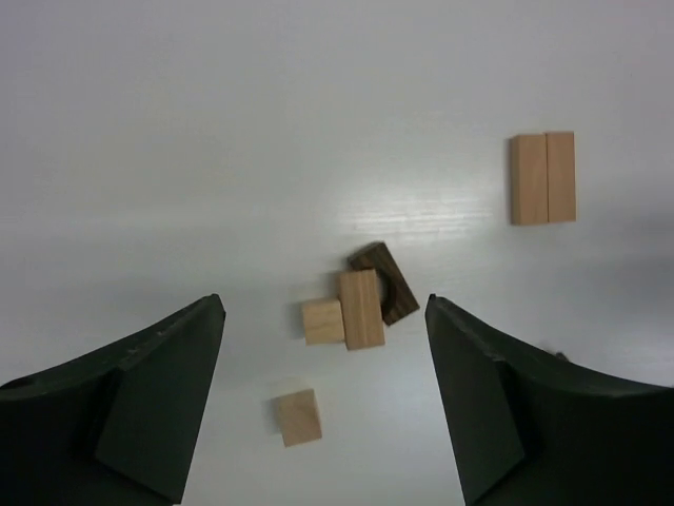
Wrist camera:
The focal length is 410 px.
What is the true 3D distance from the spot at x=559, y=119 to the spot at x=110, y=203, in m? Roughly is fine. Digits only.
0.38
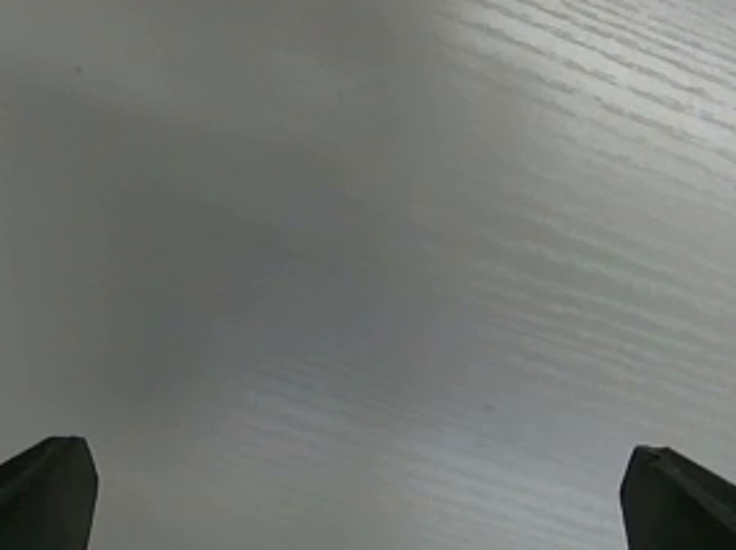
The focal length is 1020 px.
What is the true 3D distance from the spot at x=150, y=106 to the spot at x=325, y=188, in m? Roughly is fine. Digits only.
0.05
